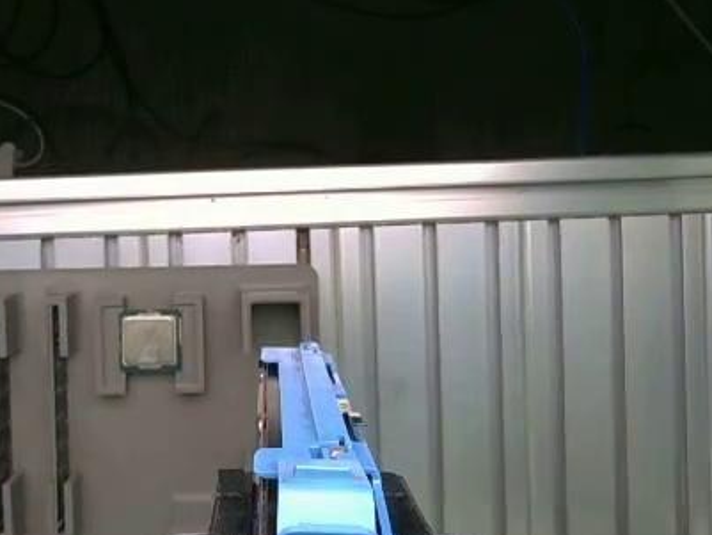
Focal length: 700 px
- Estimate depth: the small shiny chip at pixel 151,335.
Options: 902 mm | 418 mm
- 418 mm
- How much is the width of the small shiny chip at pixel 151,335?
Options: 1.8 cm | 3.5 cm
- 3.5 cm
